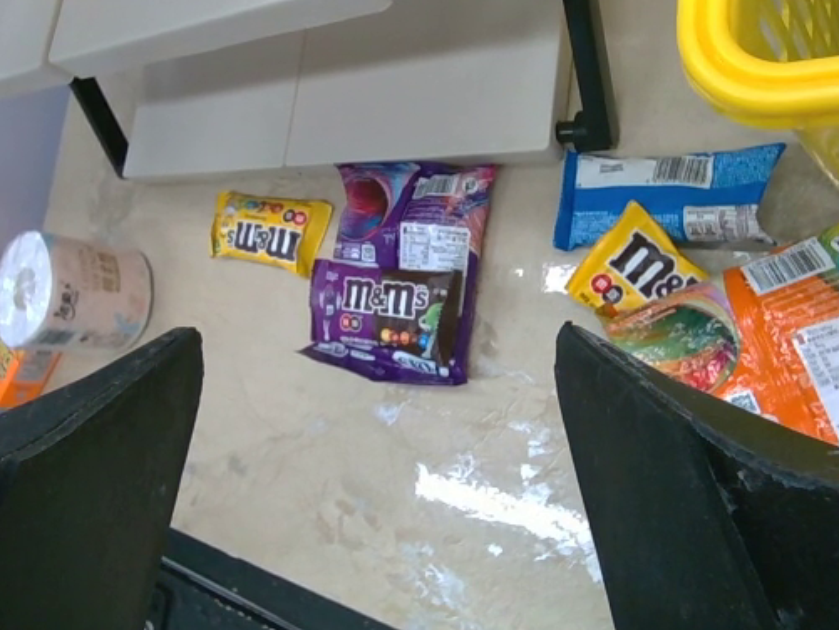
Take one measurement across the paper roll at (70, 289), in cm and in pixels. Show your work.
Physical size ≈ 10.3 cm
Edge pixels: (69, 351), (72, 240)
Apparent size = √((72 − 69)² + (351 − 240)²) = 111 px
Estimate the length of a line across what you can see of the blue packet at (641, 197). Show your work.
Physical size ≈ 11.3 cm
Edge pixels: (560, 200), (763, 193)
Apparent size = √((763 − 560)² + (200 − 193)²) = 203 px
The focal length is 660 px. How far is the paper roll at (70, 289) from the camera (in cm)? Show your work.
Distance = focal length × physical size / apparent size = 660 × 10.3 / 111 = 61.2 cm
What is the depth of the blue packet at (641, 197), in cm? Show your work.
Distance = focal length × physical size / apparent size = 660 × 11.3 / 203 = 36.7 cm
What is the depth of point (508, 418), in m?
0.425
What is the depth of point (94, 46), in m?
0.347
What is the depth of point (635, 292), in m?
0.368
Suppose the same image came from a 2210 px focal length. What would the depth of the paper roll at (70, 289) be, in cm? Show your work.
Distance = focal length × physical size / apparent size = 2210 × 10.3 / 111 = 205.1 cm
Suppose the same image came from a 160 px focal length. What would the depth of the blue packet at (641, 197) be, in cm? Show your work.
Distance = focal length × physical size / apparent size = 160 × 11.3 / 203 = 8.9 cm
